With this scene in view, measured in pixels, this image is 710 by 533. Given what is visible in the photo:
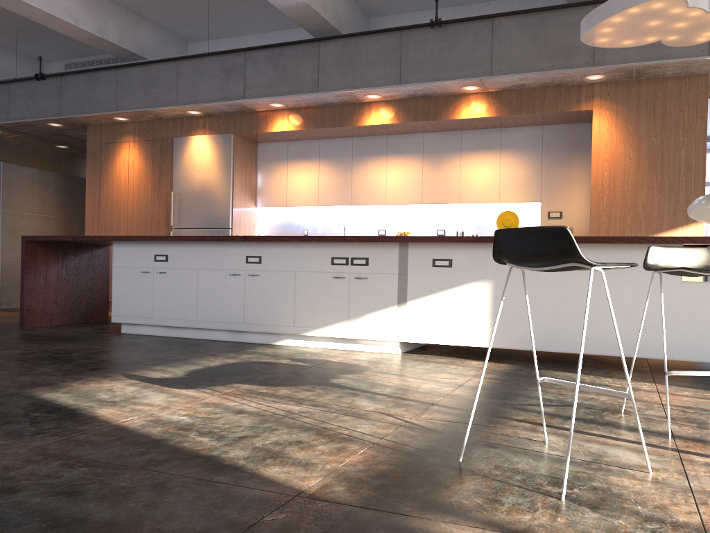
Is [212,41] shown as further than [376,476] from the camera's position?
Yes

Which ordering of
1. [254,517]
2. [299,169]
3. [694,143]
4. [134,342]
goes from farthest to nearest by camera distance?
[299,169] → [694,143] → [134,342] → [254,517]

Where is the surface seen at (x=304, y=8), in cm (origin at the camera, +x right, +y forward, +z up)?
(-82, 657, 290)

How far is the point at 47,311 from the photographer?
665cm

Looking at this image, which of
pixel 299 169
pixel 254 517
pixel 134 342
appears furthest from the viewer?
pixel 299 169

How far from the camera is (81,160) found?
1051 centimetres

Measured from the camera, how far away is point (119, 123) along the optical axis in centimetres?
878

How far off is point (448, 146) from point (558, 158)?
1336 mm

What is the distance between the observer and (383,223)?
8.16 meters

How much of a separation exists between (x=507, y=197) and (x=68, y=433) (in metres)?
5.84

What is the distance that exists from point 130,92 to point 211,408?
6.50 metres

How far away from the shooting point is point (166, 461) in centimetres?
211

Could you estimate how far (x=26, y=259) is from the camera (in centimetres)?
640

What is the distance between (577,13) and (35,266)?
613 centimetres

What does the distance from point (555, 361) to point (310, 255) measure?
7.22 ft

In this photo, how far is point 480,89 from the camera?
267 inches

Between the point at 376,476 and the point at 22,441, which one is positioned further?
the point at 22,441

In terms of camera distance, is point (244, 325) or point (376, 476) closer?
point (376, 476)

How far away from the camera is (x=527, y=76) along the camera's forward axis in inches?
248

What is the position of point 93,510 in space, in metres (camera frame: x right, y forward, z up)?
(-0.78, 1.67, -0.63)

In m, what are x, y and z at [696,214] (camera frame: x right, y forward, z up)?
(1.16, 2.26, 0.24)

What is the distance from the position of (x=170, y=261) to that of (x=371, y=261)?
6.78 ft

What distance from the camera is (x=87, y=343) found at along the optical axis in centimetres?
522
